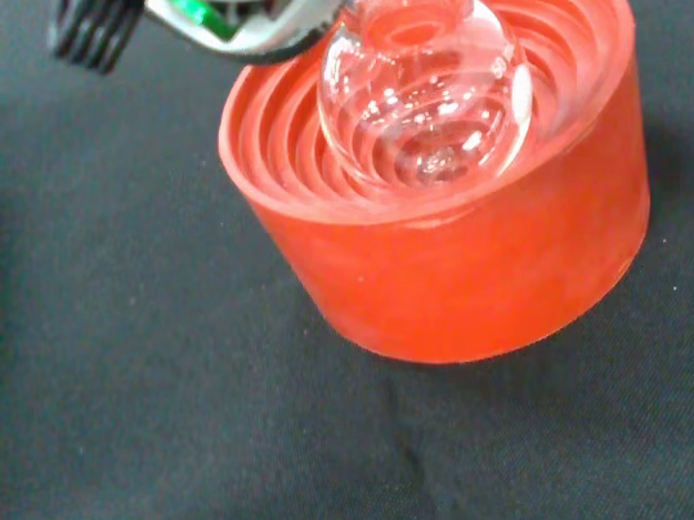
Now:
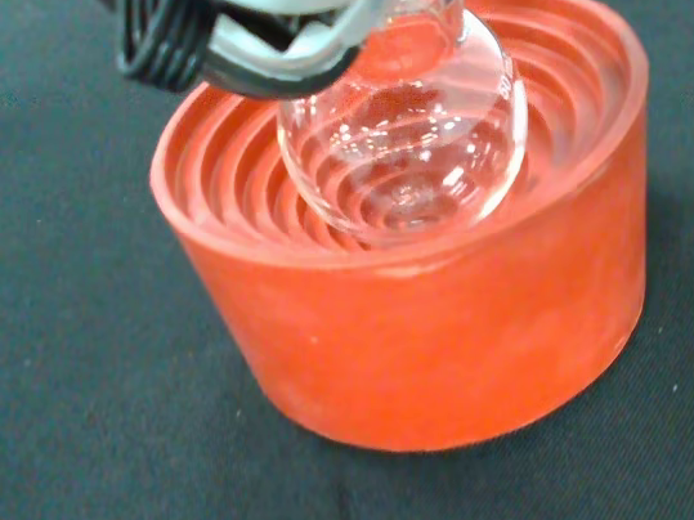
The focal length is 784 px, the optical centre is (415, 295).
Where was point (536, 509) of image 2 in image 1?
[550, 390]
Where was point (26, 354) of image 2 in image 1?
[131, 295]
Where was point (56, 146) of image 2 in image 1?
[141, 121]
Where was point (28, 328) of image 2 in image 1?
[132, 274]
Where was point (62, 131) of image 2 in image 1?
[146, 109]
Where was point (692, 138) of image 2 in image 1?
out of view
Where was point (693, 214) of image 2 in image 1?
out of view
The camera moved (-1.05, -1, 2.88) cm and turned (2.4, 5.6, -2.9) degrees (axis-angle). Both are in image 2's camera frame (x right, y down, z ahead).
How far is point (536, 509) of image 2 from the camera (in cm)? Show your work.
In image 1: (550, 390)
Lens distortion: small
With the camera's turn undone = (550, 390) rotated by (-2.4, -5.6, 2.9) degrees = (467, 427)
Shift in y = 427 - 509 = -82 px
Pixels from centre = 427 - 295 = 132 px
Depth = (focal length * move down - pixels from centre * move ahead) / shift = (784 * (-1) - 132 * 2.88) / (-82) = (-784 - 380.16) / (-82) = -1164.16 / (-82) = 14.2 cm
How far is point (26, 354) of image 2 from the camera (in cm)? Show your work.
In image 1: (131, 295)
Lens distortion: small
With the camera's turn undone = (131, 295) rotated by (-2.4, -5.6, 2.9) degrees = (40, 312)
Shift in y = 312 - 354 = -42 px
Pixels from centre = 312 - 295 = 17 px
Depth = (focal length * move down - pixels from centre * move ahead) / shift = (784 * (-1) - 17 * 2.88) / (-42) = (-784 - 48.96) / (-42) = -832.96 / (-42) = 19.8 cm
